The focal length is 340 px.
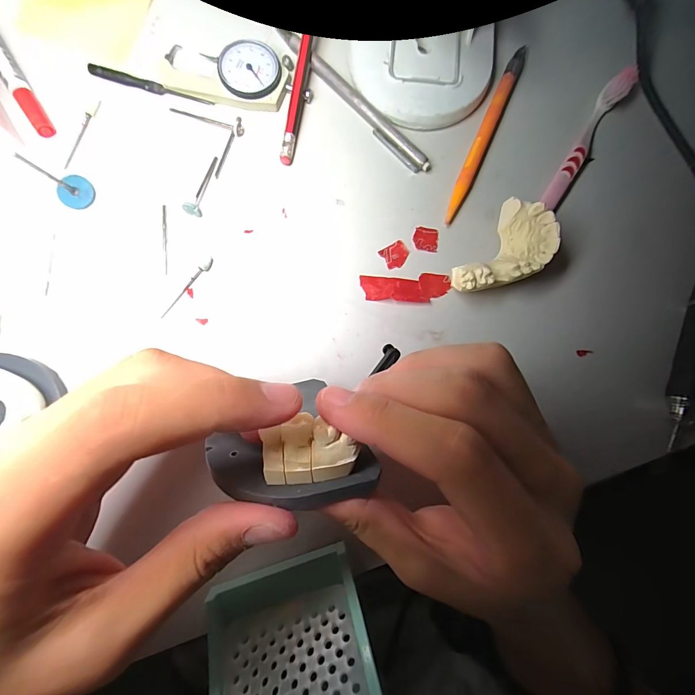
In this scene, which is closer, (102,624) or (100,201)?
(102,624)

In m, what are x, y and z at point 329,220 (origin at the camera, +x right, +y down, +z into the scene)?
(-0.012, -0.081, 0.216)

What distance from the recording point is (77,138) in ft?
0.684

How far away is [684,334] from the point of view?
0.213 meters

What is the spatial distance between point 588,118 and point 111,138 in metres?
0.315

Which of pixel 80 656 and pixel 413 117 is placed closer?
pixel 80 656

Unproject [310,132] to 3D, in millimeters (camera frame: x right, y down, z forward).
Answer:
(-24, -140, 221)

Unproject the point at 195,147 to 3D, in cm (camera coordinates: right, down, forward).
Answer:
(-9.5, -12.5, 21.2)

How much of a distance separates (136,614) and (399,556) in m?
0.087

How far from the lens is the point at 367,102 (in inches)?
8.62

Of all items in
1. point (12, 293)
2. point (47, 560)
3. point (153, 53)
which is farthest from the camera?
point (153, 53)

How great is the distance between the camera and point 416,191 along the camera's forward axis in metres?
0.222

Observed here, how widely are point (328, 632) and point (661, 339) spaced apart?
26.5 cm

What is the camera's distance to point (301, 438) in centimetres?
11.4

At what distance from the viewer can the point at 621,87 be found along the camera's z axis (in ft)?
0.749

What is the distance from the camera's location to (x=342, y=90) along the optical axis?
0.220 metres

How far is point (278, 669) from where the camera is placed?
15.9 cm

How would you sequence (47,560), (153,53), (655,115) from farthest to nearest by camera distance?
1. (655,115)
2. (153,53)
3. (47,560)

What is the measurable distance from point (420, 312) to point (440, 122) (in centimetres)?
12.6

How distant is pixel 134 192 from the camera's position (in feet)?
0.677

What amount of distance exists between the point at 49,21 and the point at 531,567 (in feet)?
1.243

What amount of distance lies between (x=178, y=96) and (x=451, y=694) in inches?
19.16
